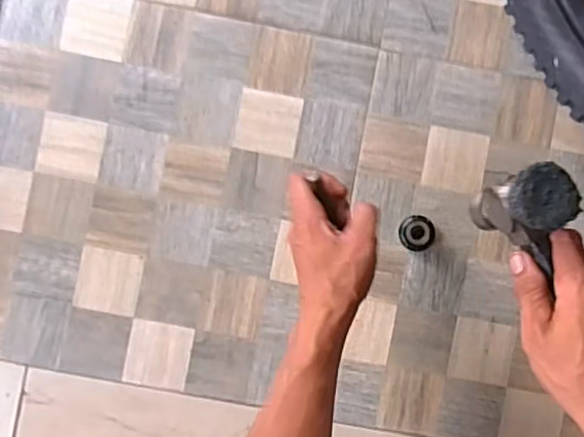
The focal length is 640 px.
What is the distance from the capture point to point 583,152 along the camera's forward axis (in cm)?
64.7

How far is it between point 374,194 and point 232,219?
153 millimetres

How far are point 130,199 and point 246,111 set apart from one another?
15.4 cm

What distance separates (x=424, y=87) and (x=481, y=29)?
8.9 cm

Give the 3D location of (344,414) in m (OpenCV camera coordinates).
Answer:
(0.059, 0.209, 0.677)

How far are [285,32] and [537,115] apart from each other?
284 mm

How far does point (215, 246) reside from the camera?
710 mm

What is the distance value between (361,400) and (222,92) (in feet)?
1.183

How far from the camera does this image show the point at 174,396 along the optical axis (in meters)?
0.708

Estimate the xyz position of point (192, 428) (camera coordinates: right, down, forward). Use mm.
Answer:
(-99, 222, 705)

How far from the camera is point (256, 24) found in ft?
2.326

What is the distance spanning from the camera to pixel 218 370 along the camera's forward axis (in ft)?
2.325

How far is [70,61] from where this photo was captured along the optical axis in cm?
74.2

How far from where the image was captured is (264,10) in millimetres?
710

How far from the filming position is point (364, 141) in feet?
2.258

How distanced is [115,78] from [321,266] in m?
0.343

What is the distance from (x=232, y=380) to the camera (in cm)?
70.6

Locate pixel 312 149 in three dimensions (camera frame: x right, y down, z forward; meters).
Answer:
(0.026, -0.074, 0.695)
